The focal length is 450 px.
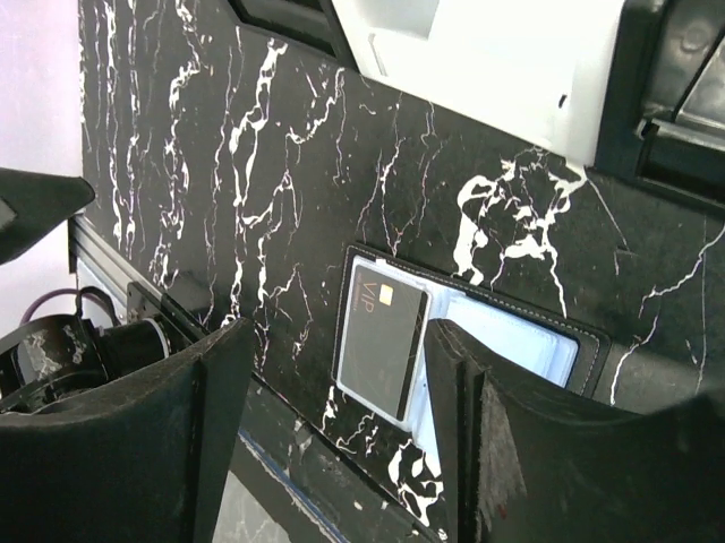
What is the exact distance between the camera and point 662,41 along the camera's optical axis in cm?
11.1

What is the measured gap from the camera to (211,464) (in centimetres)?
10.1

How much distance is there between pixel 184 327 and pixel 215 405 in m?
0.396

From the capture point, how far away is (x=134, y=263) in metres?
0.528

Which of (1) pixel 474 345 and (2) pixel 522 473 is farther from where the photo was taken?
(1) pixel 474 345

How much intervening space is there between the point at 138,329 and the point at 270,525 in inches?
9.13

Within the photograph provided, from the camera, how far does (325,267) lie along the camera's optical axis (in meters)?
0.306

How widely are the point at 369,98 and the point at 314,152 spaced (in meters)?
0.056

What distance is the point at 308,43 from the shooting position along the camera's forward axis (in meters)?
0.236

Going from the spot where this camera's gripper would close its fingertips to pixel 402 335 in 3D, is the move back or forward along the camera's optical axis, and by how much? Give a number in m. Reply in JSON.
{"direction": "forward", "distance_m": 0.107}

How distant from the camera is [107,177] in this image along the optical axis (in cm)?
54.6

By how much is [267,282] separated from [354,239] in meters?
0.101

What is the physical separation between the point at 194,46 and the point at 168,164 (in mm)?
115

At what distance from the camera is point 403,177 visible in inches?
9.91

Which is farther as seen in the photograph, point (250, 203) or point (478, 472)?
point (250, 203)

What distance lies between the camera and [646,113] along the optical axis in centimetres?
13.0

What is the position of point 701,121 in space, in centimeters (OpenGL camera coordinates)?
(12.3, 5.6, -16.0)

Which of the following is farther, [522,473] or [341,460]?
[341,460]

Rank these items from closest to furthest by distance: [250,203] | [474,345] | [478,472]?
1. [478,472]
2. [474,345]
3. [250,203]

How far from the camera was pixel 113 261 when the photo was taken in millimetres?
573

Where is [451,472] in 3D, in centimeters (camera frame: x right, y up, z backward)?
(2.2, -4.9, -11.1)

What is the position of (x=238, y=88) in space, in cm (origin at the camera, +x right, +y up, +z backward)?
(-9.6, 14.4, -34.1)

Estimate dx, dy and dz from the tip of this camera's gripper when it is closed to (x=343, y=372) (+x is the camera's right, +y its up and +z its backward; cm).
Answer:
(-0.5, -4.8, -14.7)

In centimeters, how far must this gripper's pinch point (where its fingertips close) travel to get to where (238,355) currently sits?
3.7

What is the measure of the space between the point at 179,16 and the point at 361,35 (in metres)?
0.269

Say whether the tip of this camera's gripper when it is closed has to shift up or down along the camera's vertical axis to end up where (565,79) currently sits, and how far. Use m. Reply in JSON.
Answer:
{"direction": "up", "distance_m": 0.082}

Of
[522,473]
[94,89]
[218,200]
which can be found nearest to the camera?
[522,473]
